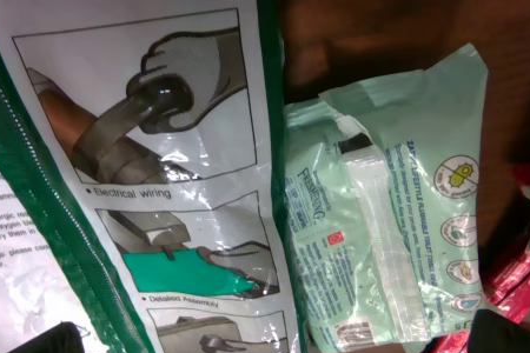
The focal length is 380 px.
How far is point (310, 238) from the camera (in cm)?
13.1
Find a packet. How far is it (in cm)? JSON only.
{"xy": [86, 211], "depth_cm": 11.4}
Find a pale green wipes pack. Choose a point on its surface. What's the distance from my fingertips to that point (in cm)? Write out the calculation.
Where the fingertips would meet: pixel (266, 350), depth ≈ 9.5 cm
Pale green wipes pack: pixel (384, 139), depth ≈ 10.9 cm
Ahead = object depth - fingertip depth = 10.9 - 9.5 = 1.4 cm
Right of the fingertips ≈ 3.4 cm
Down from the fingertips ≈ -5.5 cm
Straight-line distance = √(ahead² + right² + down²) = √(1.4² + 3.4² + (-5.5)²) = 6.6 cm
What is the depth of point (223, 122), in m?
0.096
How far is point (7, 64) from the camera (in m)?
0.089
